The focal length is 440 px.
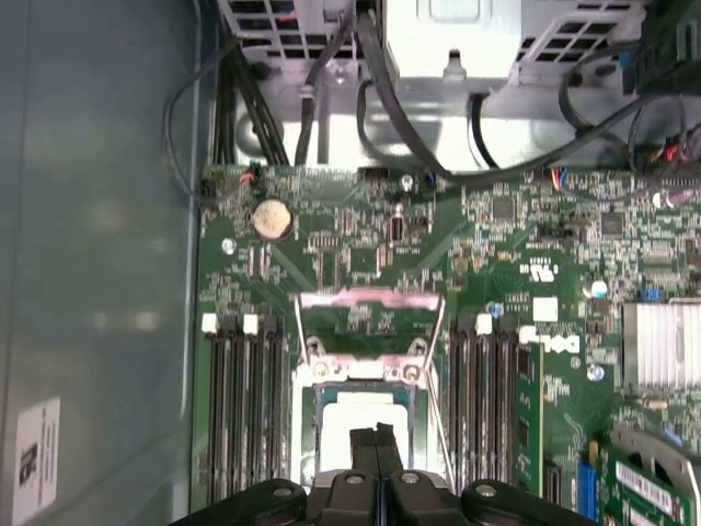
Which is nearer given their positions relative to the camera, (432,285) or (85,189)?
(85,189)

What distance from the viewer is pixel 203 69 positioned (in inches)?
8.32

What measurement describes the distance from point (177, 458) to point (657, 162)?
11.40 inches

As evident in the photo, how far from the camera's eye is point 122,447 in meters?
0.163

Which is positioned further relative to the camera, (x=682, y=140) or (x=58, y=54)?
(x=682, y=140)

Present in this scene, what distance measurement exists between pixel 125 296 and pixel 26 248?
5.4 cm

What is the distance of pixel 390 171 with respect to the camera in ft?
0.765

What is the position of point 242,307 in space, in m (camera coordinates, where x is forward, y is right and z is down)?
(0.230, -0.056, 0.021)

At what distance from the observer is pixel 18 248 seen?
0.362ft

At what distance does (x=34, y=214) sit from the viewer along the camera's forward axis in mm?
116

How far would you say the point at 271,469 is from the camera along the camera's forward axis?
0.736 ft

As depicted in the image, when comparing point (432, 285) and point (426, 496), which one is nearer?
point (426, 496)

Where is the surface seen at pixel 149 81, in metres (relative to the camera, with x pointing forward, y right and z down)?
(0.181, -0.084, -0.078)

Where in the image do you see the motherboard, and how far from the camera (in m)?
(340, 264), 0.231 m

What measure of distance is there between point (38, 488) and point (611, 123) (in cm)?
27.0

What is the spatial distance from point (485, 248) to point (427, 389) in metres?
0.080

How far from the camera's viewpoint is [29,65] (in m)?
0.114

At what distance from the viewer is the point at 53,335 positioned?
12.4 cm
